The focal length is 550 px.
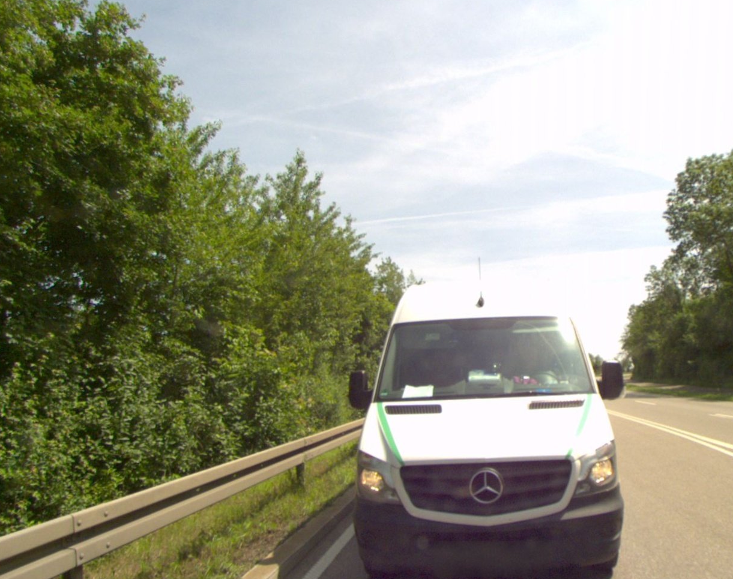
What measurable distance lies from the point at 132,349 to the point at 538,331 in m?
6.98

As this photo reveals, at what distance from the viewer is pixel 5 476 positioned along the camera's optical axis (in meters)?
6.09

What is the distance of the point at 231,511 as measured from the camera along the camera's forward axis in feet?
17.0

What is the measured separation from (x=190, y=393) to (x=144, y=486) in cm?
282

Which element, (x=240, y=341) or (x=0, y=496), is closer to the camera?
(x=0, y=496)

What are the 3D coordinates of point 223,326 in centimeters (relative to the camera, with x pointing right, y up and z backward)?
(-266, -82, -1179)

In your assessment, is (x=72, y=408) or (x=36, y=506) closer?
(x=36, y=506)

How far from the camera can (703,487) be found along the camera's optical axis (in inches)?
261

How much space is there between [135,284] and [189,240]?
971mm

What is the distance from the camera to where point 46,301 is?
7.74 meters

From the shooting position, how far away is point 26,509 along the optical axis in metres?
6.19

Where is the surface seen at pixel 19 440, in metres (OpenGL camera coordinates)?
(-3.46, -1.63, -6.39)

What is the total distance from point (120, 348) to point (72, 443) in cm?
185

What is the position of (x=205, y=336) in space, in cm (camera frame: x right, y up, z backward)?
(-284, -97, -1120)

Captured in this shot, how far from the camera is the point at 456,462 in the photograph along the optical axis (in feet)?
11.0

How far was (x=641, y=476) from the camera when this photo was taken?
25.3 feet

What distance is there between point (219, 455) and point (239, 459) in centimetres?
75

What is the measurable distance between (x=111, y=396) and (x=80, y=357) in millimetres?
631

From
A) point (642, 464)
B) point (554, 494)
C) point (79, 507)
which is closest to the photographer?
point (554, 494)

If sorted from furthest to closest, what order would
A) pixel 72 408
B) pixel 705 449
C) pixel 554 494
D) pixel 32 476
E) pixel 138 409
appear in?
pixel 705 449 > pixel 138 409 > pixel 72 408 > pixel 32 476 > pixel 554 494

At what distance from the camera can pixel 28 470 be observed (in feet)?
20.0

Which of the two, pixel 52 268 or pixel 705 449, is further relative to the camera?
pixel 705 449

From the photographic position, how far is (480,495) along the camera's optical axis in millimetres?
3146
